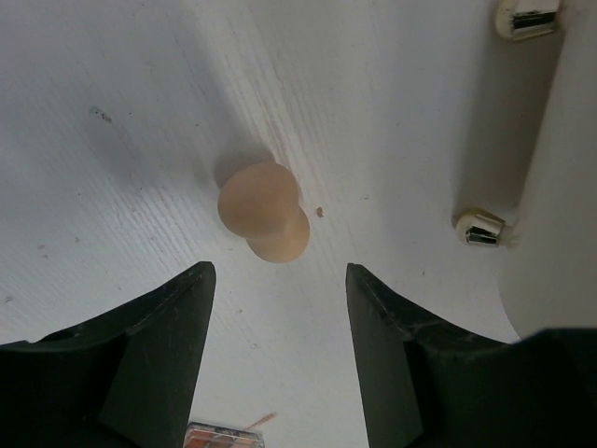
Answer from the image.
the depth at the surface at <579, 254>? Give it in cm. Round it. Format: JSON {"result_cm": 14}
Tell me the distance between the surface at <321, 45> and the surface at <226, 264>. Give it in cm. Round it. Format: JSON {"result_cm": 12}
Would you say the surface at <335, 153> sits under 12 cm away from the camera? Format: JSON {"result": false}
